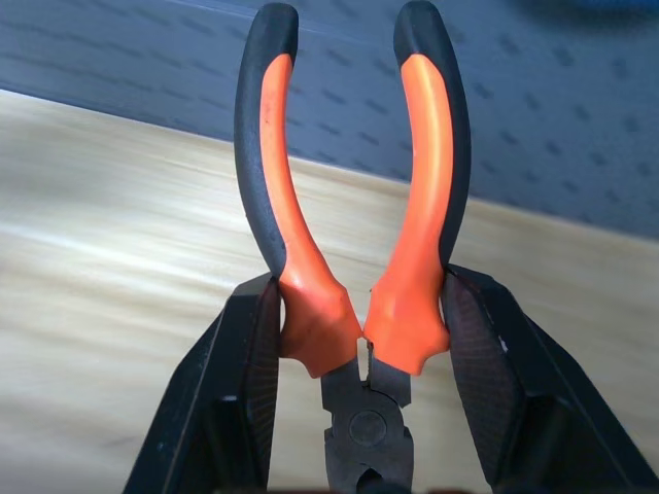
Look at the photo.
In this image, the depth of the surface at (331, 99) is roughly 23 centimetres.
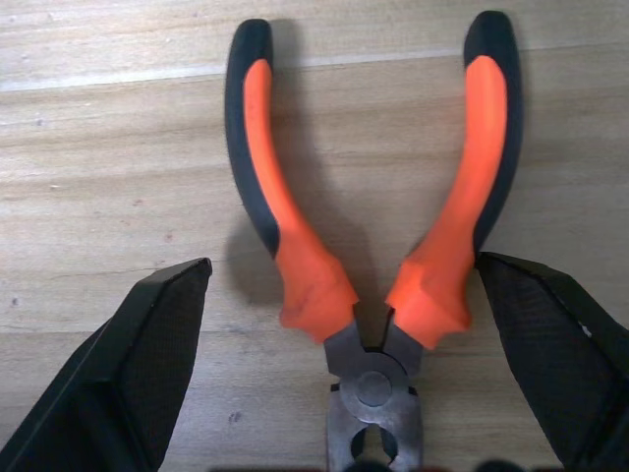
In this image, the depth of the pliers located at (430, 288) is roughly 9 centimetres.
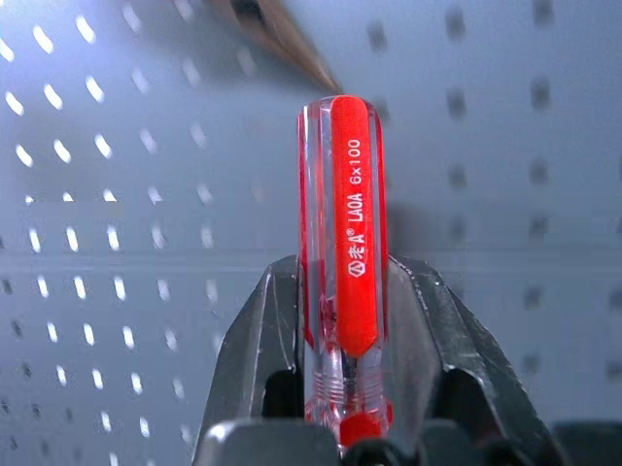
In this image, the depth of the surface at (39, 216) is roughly 15 centimetres.
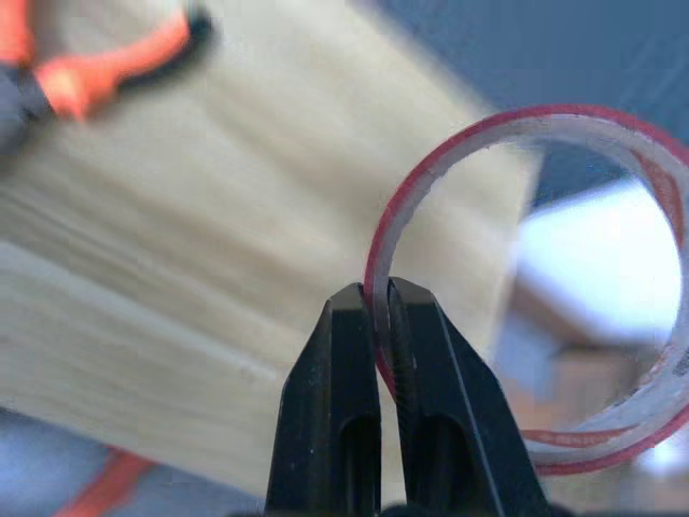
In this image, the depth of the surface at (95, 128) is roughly 19 centimetres.
